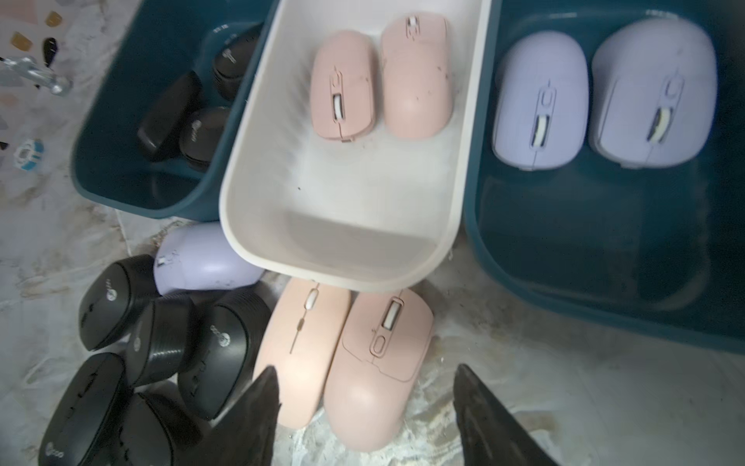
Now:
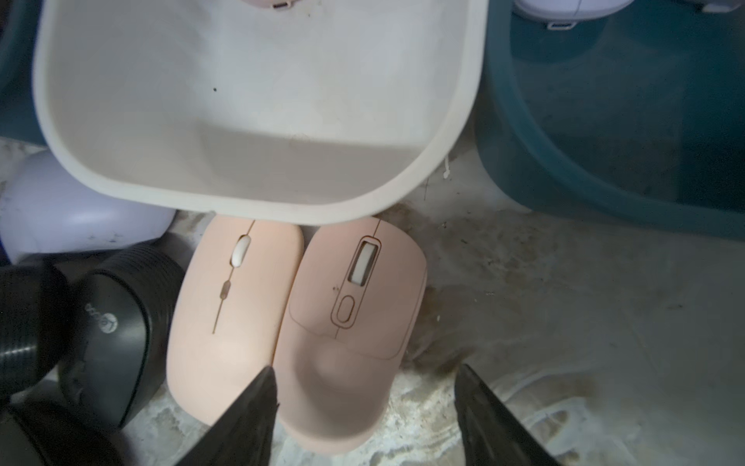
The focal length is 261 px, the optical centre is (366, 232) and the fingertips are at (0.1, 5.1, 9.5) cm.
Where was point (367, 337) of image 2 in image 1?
[392, 365]
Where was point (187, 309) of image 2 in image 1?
[273, 335]
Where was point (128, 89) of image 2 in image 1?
[255, 193]
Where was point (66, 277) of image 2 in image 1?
[195, 307]
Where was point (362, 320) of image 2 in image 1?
[390, 353]
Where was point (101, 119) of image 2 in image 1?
[243, 213]
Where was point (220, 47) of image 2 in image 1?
[305, 162]
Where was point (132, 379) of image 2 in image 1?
[232, 380]
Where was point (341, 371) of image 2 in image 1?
[373, 387]
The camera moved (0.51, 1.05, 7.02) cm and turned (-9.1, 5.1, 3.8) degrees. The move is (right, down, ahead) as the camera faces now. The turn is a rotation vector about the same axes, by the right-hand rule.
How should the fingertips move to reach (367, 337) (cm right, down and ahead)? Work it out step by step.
Match in image 1: (392, 365)
Lens distortion: small, but non-square pixels can throw off triangulation
Estimated depth ≈ 10.5 cm
Right of the camera ≈ 0.0 cm
Down from the camera ≈ 3.9 cm
From the fingertips = (right, down, depth) − fingertips = (0.0, 3.9, 10.5) − (0.1, 5.1, 9.5) = (-0.1, -1.2, 1.0) cm
Is that point where the fingertips would close? maybe
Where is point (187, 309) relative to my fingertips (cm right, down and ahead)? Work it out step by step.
Match in image 1: (273, 335)
Lens distortion: small
With the camera's turn undone = (273, 335) rotated by (9.1, -5.1, -3.8) degrees = (257, 299)
Shift in x = 257 − 187 = 70 px
Pixels from centre = 257 − 366 = -109 px
Depth = (focal length × move right − pixels from centre × move ahead) ÷ shift = (261 × 0.51 − (-109) × 7.02) ÷ 70 = (133.11 − (-765.18)) ÷ 70 = 898.29 ÷ 70 = 12.8 cm
Right of the camera ≈ -8.8 cm
Down from the camera ≈ 3.5 cm
From the fingertips = (right, down, depth) − fingertips = (-8.8, 3.5, 12.8) − (0.1, 5.1, 9.5) = (-8.9, -1.6, 3.3) cm
Is that point where the fingertips would close? no
